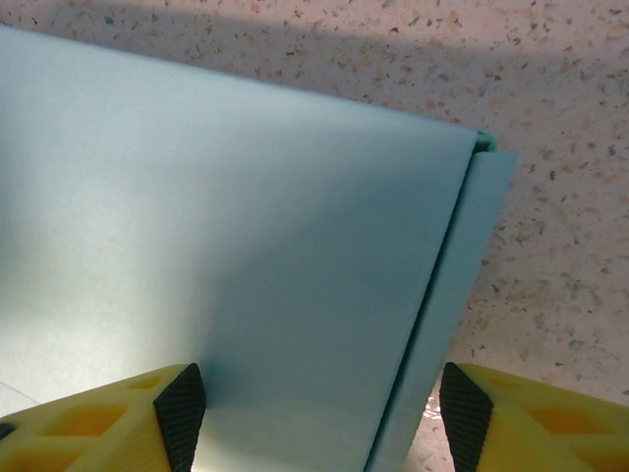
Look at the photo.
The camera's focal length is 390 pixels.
Depth comparison between the surface at (162,336) and the surface at (52,424): which is farther?
(A) the surface at (52,424) (B) the surface at (162,336)
=> (B)
What is the distance between the camera and the surface at (505,311)?
(A) 6 cm (B) 11 cm
=> (B)
Tell me the distance from the viewpoint to the surface at (437,87).
(A) 11 cm (B) 6 cm
=> (A)
How far back from the lens is the surface at (340,399)?
(A) 5 cm (B) 9 cm
=> (B)
From where this photo was taken, how far away is the surface at (190,324)?
(A) 10 cm (B) 4 cm
=> (A)
Depth reading at the surface at (301,394)?
(A) 19 cm (B) 9 cm (C) 40 cm
=> (B)
